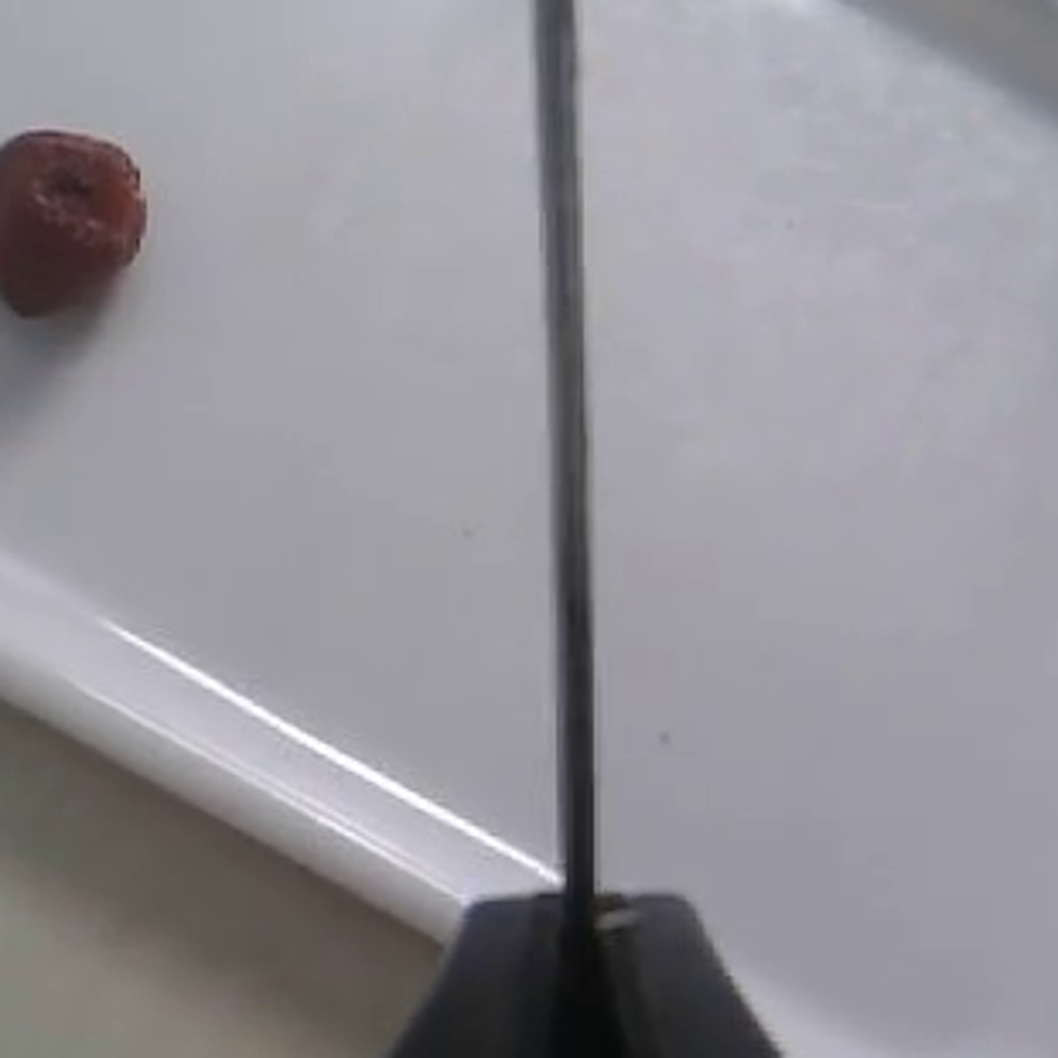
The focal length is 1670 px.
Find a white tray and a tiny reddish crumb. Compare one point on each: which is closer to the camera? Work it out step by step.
White tray: pixel (1001, 332), depth ≈ 28.1 cm
Tiny reddish crumb: pixel (63, 213), depth ≈ 24.0 cm
Comparison: 24.0 < 28.1
Answer: tiny reddish crumb
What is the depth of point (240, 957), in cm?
23.6
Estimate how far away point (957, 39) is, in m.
0.29
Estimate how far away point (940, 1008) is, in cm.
24.8
